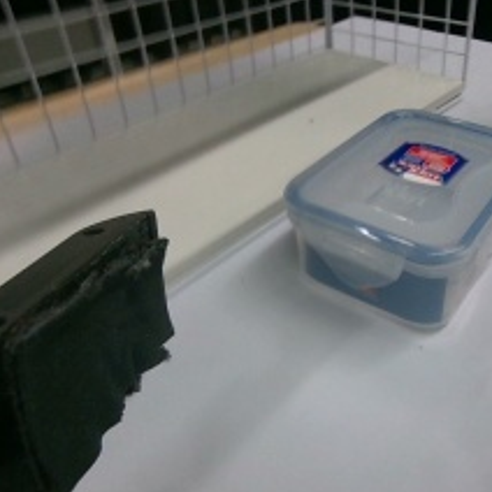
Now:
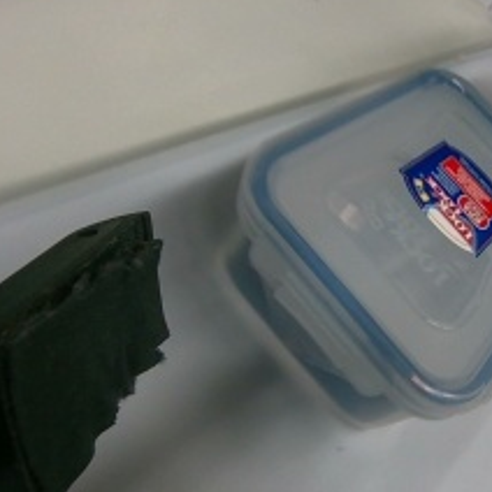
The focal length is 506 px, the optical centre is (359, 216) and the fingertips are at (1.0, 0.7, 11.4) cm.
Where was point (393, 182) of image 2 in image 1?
[376, 170]
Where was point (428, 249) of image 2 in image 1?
[408, 192]
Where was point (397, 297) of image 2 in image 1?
[395, 218]
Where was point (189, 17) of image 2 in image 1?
[237, 163]
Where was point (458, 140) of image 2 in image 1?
[416, 138]
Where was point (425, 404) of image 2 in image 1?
[432, 262]
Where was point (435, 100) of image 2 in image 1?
[395, 127]
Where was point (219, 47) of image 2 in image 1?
[260, 169]
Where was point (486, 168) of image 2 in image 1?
[441, 144]
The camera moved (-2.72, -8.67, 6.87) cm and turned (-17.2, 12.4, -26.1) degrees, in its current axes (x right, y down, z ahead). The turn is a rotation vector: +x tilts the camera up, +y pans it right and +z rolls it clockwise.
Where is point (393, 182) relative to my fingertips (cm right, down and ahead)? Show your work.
In image 1: (376, 170)
Lens distortion: small
Without the rotation = (376, 170) rotated by (17.2, -12.4, 26.1) degrees = (323, -1)
Parallax in y = -1 - 182 = -183 px
Pixels from centre = -1 - 216 = -217 px
Depth = (focal length * move down - pixels from centre * move ahead) / parallax = (506 * (-8.67) - (-217) * 6.87) / (-183) = (-4387.02 - (-1490.79)) / (-183) = -2896.23 / (-183) = 15.8 cm
Right of the camera = (x - centre x) * depth / focal length = (393 - 359) * 15.8 / 506 = 1.1 cm
Down from the camera = (y - centre y) * depth / focal length = (182 - 216) * 15.8 / 506 = -1.1 cm
Offset = (right, down, depth) - fingertips = (1.1, -1.1, 15.8) - (1.0, 0.7, 11.4) = (0.1, -1.8, 4.4) cm
Between the fingers? no
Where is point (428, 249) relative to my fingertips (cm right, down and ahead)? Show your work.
In image 1: (408, 192)
Lens distortion: small
Without the rotation = (408, 192) rotated by (17.2, -12.4, 26.1) degrees = (342, 38)
Parallax in y = 38 - 249 = -211 px
Pixels from centre = 38 - 216 = -178 px
Depth = (focal length * move down - pixels from centre * move ahead) / parallax = (506 * (-8.67) - (-178) * 6.87) / (-211) = (-4387.02 - (-1222.86)) / (-211) = -3164.16 / (-211) = 15.0 cm
Right of the camera = (x - centre x) * depth / focal length = (428 - 359) * 15.0 / 506 = 2.0 cm
Down from the camera = (y - centre y) * depth / focal length = (249 - 216) * 15.0 / 506 = 1.0 cm
Offset = (right, down, depth) - fingertips = (2.0, 1.0, 15.0) - (1.0, 0.7, 11.4) = (1.0, 0.3, 3.6) cm
Between the fingers? no
